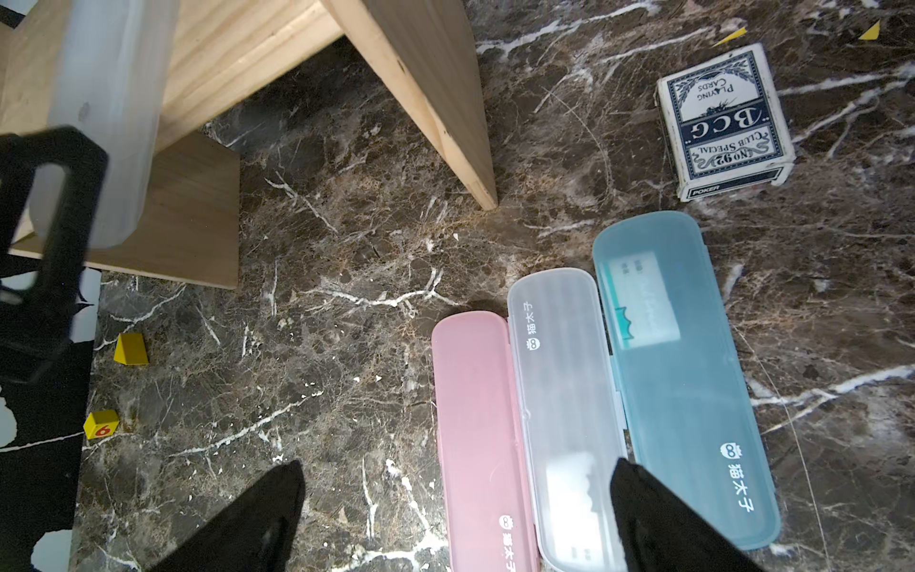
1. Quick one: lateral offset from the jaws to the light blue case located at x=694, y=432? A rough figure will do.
Probably 6 in to the right.
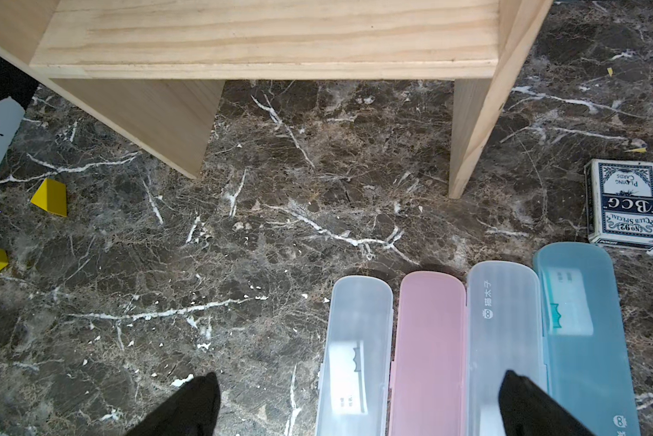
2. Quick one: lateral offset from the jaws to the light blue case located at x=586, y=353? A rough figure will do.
Probably 9 in to the right.
